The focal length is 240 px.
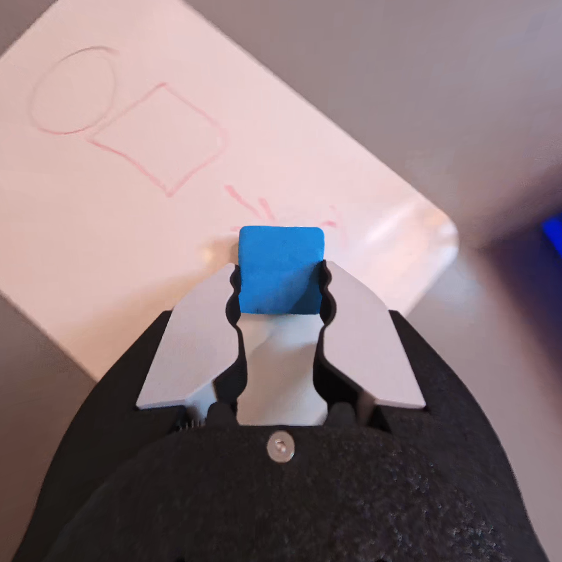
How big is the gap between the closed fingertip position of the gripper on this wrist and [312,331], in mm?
47

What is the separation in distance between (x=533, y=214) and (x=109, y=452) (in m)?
0.248

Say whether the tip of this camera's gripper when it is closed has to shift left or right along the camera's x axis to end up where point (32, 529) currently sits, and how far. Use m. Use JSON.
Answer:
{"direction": "left", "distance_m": 0.044}

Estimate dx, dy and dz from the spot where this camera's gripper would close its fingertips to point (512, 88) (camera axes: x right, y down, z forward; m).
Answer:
(0.162, -0.126, 0.020)

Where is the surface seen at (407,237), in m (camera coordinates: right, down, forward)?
(0.084, -0.029, 0.157)

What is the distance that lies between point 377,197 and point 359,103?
6.8cm

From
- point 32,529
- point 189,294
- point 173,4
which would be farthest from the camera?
point 173,4

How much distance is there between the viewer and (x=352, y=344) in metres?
0.078

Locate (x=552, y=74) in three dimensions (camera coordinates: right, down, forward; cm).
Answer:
(19.0, -14.5, 16.5)

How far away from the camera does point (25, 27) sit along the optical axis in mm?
168

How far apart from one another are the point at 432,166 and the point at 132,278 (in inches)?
8.46

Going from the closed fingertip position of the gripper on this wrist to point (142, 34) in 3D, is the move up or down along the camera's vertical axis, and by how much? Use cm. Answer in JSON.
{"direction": "up", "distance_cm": 16.6}

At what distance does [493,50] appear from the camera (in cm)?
16.7

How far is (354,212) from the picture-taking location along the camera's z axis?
0.158m

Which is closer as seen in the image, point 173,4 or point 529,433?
point 529,433

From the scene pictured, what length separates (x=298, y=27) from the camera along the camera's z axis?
0.168 metres

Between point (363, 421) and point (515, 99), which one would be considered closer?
point (363, 421)

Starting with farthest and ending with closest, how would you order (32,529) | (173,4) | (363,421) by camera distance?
1. (173,4)
2. (363,421)
3. (32,529)

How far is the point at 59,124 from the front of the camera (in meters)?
0.162

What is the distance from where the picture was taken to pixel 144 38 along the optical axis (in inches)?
6.58

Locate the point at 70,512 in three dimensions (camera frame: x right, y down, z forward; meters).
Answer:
(-0.039, 0.043, 0.044)

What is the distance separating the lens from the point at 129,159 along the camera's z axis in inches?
6.33

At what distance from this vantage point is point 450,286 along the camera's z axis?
0.155 meters

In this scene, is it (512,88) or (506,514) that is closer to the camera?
(506,514)

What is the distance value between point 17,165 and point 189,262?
13.5cm

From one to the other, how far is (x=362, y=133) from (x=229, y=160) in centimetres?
9.3

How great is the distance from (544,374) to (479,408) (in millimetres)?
152
